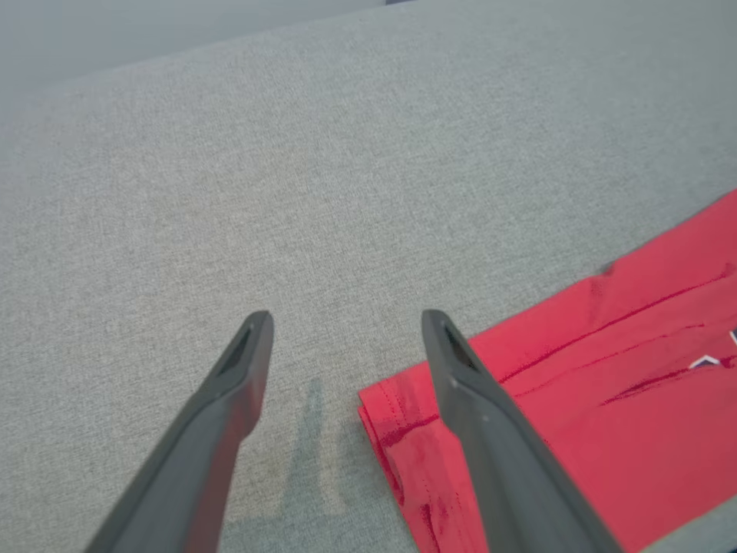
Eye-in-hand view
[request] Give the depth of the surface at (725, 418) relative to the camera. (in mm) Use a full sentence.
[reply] From the viewpoint of this photo, the surface at (725, 418) is 202 mm away.
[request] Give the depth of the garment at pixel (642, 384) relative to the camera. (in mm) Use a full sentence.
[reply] From the viewpoint of this photo, the garment at pixel (642, 384) is 207 mm away.
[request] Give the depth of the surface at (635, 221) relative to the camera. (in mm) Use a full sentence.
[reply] From the viewpoint of this photo, the surface at (635, 221) is 255 mm away.
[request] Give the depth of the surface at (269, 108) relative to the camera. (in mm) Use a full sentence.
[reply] From the viewpoint of this photo, the surface at (269, 108) is 287 mm away.
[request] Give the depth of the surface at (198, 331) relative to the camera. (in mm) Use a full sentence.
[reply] From the viewpoint of this photo, the surface at (198, 331) is 214 mm away.
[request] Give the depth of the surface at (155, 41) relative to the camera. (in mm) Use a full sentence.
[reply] From the viewpoint of this photo, the surface at (155, 41) is 532 mm away.
